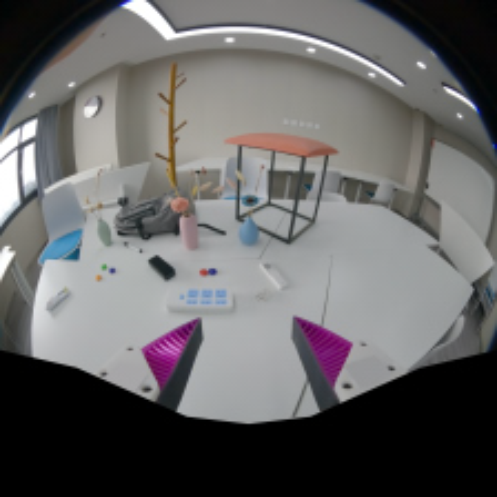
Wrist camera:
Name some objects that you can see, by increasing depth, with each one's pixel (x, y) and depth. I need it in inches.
white remote control: [200, 300]; 22.8 in
black smartphone: [165, 269]; 26.9 in
white remote control: [274, 276]; 28.0 in
pink vase: [187, 225]; 30.3 in
green vase: [105, 234]; 30.9 in
blue vase: [249, 234]; 33.4 in
gray backpack: [145, 218]; 34.3 in
blue white chair: [254, 180]; 71.6 in
blue white chair: [384, 191]; 99.0 in

